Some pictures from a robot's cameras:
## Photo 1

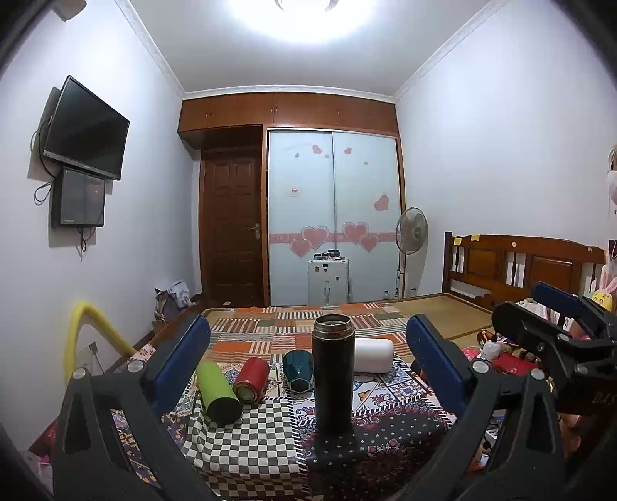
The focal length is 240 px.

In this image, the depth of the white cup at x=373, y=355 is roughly 47.7 cm.
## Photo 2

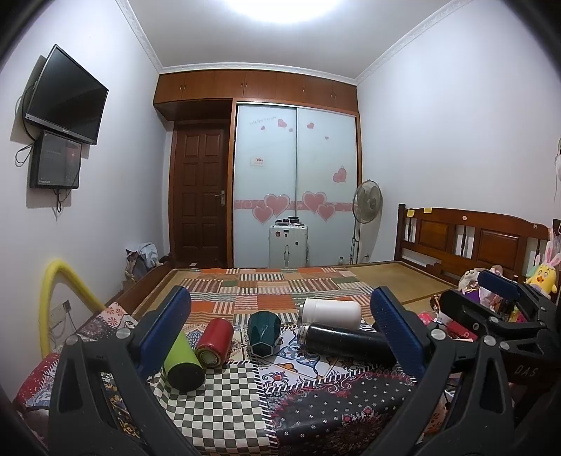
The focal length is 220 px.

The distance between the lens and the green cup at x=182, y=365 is 25.6 cm.
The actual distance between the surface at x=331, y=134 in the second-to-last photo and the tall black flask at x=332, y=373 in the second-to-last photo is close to 255.7 cm.
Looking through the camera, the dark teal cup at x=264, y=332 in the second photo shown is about 38.7 cm away.
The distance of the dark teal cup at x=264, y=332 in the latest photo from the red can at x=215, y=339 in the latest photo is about 9.7 cm.
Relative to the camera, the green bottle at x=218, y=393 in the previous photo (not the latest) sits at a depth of 33.4 cm.
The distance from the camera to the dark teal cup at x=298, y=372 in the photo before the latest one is 43.8 cm.
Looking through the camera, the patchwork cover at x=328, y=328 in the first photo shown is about 30.8 cm away.
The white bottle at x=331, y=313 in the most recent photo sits 43.6 cm from the camera.
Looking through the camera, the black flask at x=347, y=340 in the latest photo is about 35.1 cm away.
